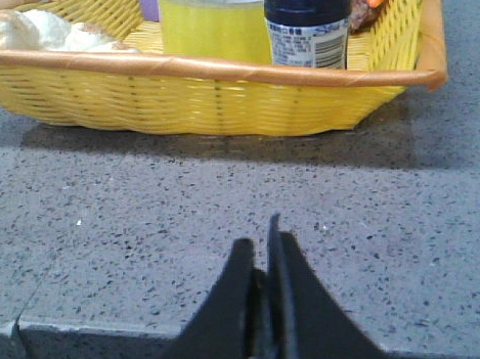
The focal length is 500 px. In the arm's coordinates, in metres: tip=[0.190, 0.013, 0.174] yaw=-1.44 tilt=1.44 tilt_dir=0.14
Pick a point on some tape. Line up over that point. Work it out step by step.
Tape: pixel (213, 18)
Spot straight below the gripper: below the image
Error right in the image ≈ -0.032 m
Error up in the image ≈ 0.239 m
Image right, in the arm's axes = (cos(yaw), sin(yaw)) = (cos(-1.44), sin(-1.44)) = (0.130, -0.991)
Image up, in the arm's axes = (-sin(yaw), cos(yaw)) = (0.991, 0.130)
Move = error right × image right + error up × image up = -0.032 × (0.130, -0.991) + 0.239 × (0.991, 0.130) = (0.233, 0.063) m
Target = tip + move = (0.190, 0.013) + (0.233, 0.063) = (0.423, 0.076) m
Length of the move = √(0.233² + 0.063²) = 0.241 m
Lined up already (within 0.02 m)? 0.241 ≥ 0.02, so no
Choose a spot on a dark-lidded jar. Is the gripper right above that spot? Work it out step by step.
Dark-lidded jar: pixel (307, 17)
Spot straight below the gripper: below the image
Error right in the image ≈ 0.024 m
Error up in the image ≈ 0.173 m
Image right, in the arm's axes = (cos(yaw), sin(yaw)) = (cos(-1.44), sin(-1.44)) = (0.130, -0.991)
Image up, in the arm's axes = (-sin(yaw), cos(yaw)) = (0.991, 0.130)
Move = error right × image right + error up × image up = 0.024 × (0.130, -0.991) + 0.173 × (0.991, 0.130) = (0.175, -0.001) m
Target = tip + move = (0.190, 0.013) + (0.175, -0.001) = (0.365, 0.012) m
Length of the move = √(0.175² + (-0.001)²) = 0.175 m
Lined up (within 0.02 m)? 0.175 ≥ 0.02, so no
